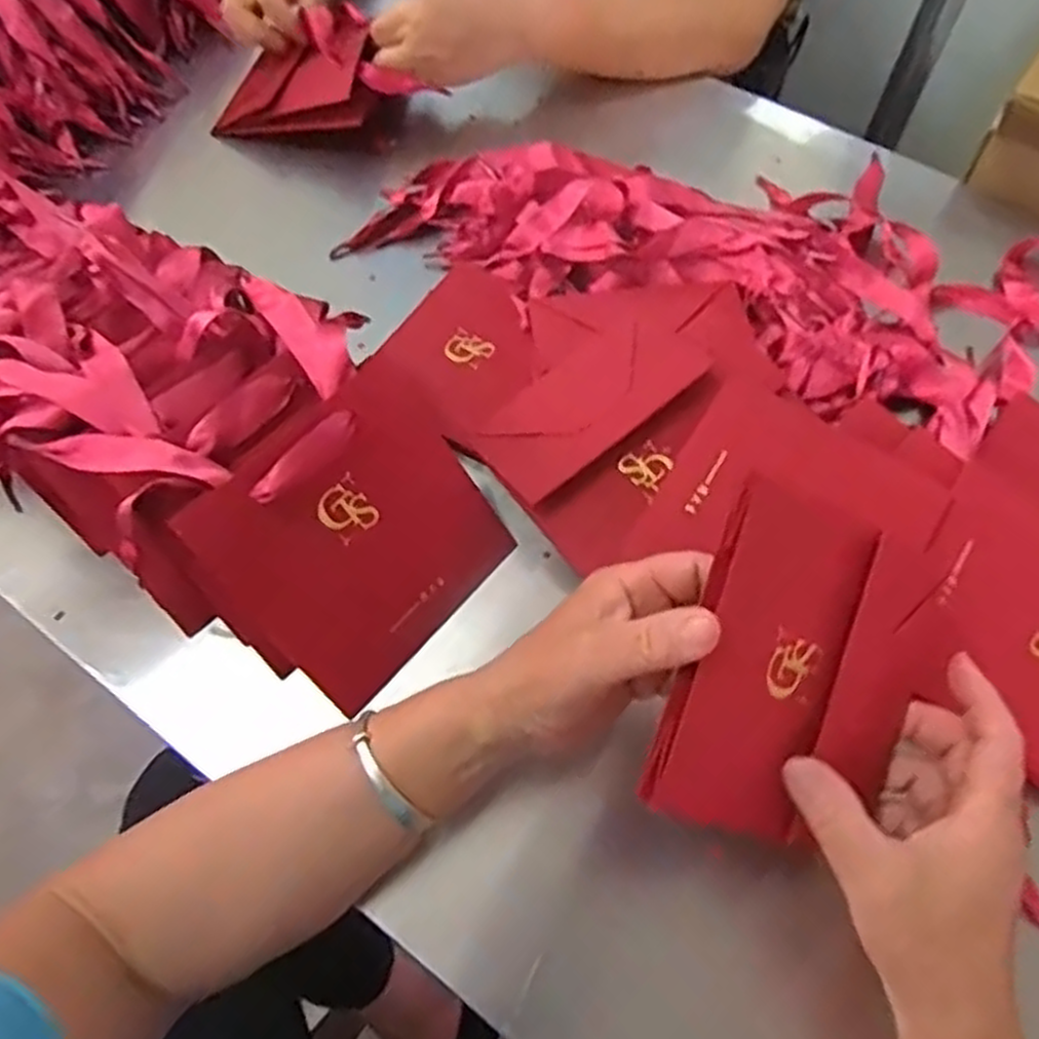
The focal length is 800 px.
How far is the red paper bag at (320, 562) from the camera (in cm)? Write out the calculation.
Endpoints: (235, 632), (453, 450)
Physical size ≈ 15.1 cm
Size in the image = √((453 − 235)² + (632 − 450)²) = 284 px
Depth = focal length × physical size / size in the image = 800 × 15.1 / 284 = 42.5 cm
